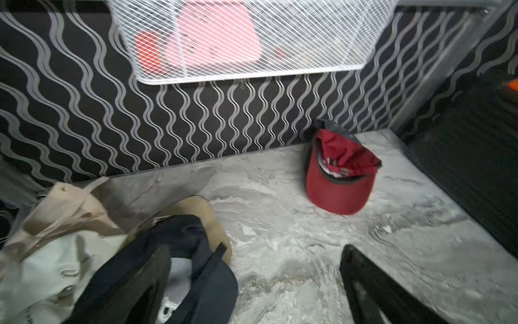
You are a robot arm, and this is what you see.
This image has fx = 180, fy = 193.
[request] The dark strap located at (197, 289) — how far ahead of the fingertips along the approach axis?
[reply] 89 millimetres
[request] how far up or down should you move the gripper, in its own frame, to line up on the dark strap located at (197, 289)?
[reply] down 196 millimetres
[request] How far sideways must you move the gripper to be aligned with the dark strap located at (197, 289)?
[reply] left 85 millimetres
